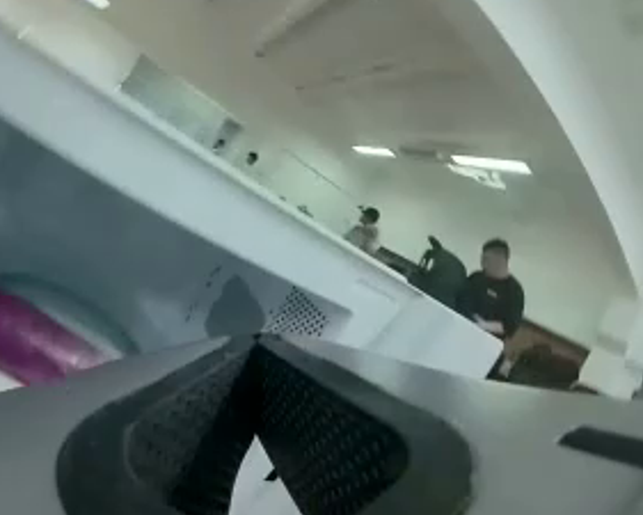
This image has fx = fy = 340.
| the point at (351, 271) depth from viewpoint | 8.7 inches |
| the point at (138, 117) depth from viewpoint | 5.1 inches |
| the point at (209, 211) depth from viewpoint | 6.4 inches |
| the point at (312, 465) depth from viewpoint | 3.5 inches |
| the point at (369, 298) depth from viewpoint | 9.3 inches |
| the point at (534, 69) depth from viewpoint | 58.9 inches |
